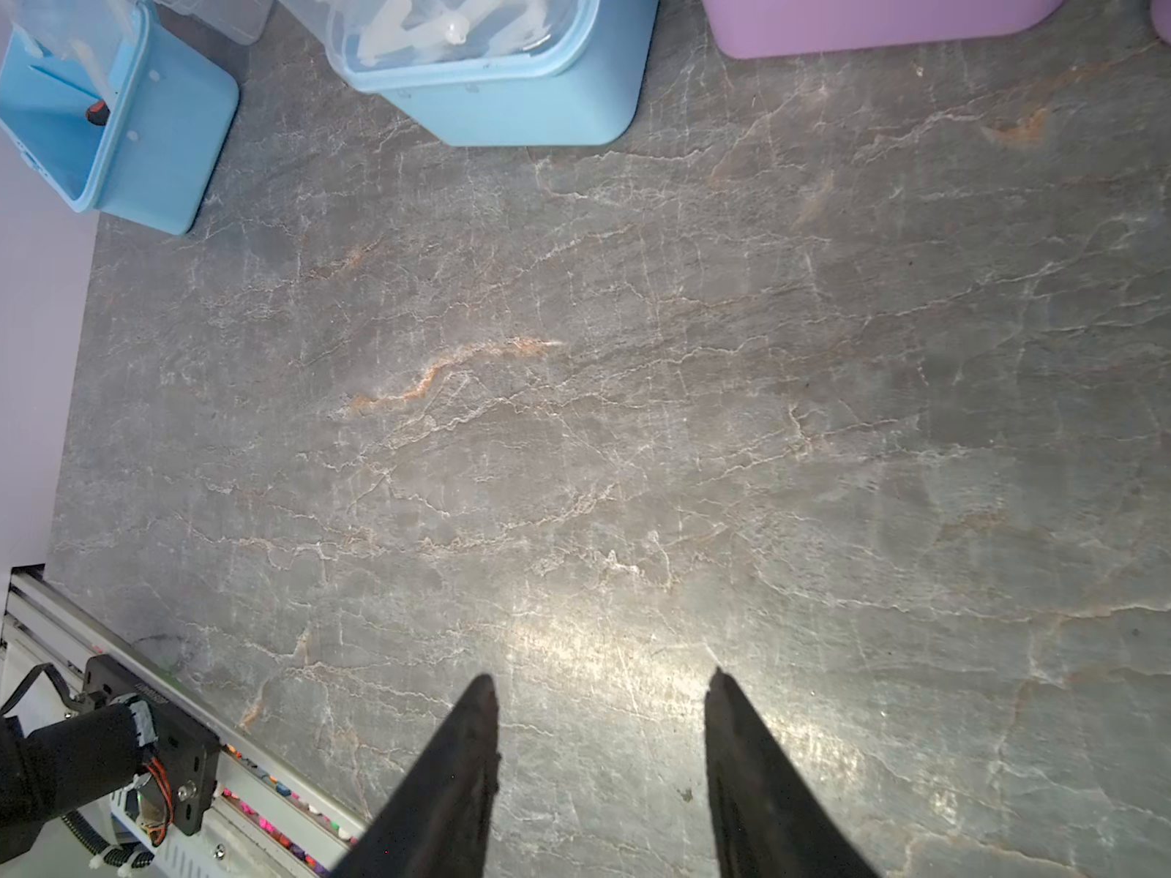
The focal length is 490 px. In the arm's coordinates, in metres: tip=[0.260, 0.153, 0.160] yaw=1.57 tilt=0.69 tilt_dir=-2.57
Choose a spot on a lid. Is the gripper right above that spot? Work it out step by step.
Lid: pixel (376, 34)
Where the gripper would land: (728, 578)
Gap right in the picture: about -0.152 m
Gap up in the picture: about 0.248 m
Picture right, in the arm's axes = (cos(yaw), sin(yaw)) = (cos(1.57), sin(1.57)) = (0.001, 1.000)
Picture up, in the arm's axes = (-sin(yaw), cos(yaw)) = (-1.000, 0.001)
Move = gap right * picture right + gap up * picture up = -0.152 * (0.001, 1.000) + 0.248 * (-1.000, 0.001) = (-0.248, -0.152) m
Target = tip + move = (0.260, 0.153) + (-0.248, -0.152) = (0.012, 0.001) m
Distance to move = sqrt((-0.248)^2 + (-0.152)^2) = 0.291 m
Lined up (within 0.02 m)? 0.291 >= 0.02, so no
